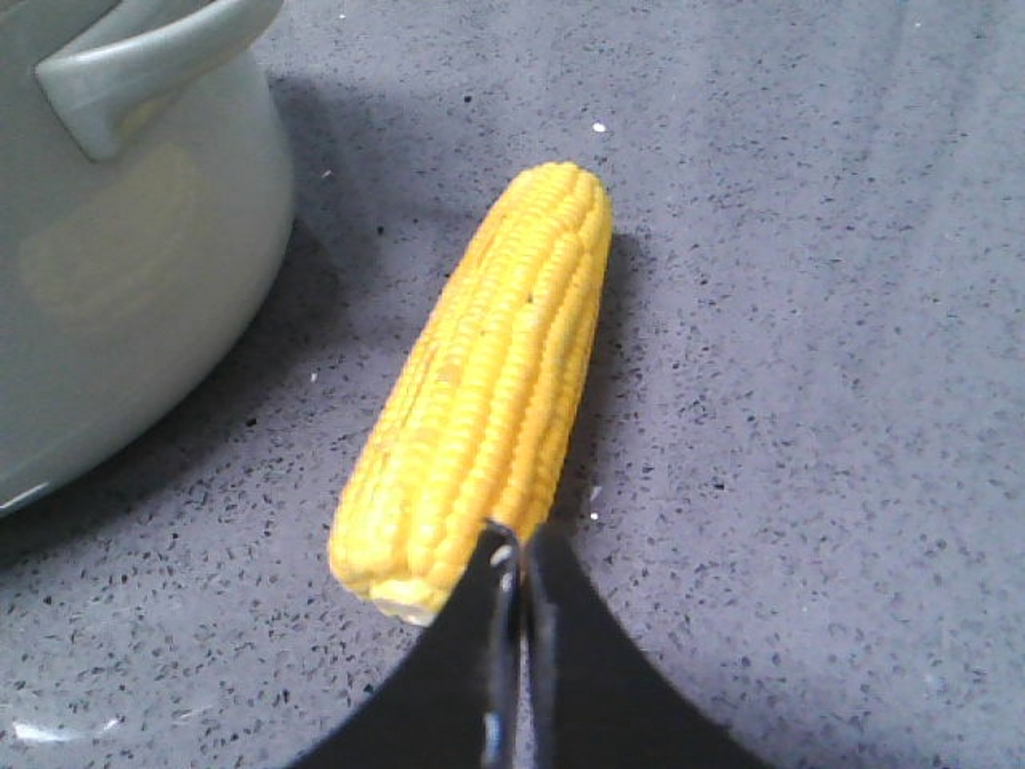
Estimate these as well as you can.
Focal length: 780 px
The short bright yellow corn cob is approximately 4.9 cm in width.
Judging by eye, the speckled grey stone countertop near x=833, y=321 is 26.2 cm from the camera.
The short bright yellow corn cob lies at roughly 19.7 cm from the camera.
